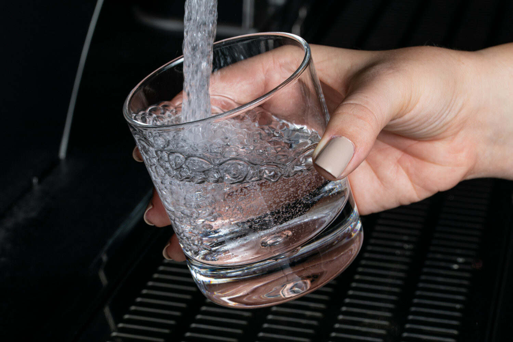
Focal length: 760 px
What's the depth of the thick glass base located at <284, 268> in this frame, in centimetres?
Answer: 32.0 cm.
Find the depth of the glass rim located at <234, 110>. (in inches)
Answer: 10.8 in.
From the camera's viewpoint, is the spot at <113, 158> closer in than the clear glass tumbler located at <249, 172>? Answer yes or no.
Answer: No.
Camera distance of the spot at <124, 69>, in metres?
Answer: 0.377 m.
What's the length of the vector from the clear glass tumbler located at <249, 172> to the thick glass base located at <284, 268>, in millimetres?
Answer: 51 mm.
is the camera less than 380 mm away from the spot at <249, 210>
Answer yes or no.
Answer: Yes.
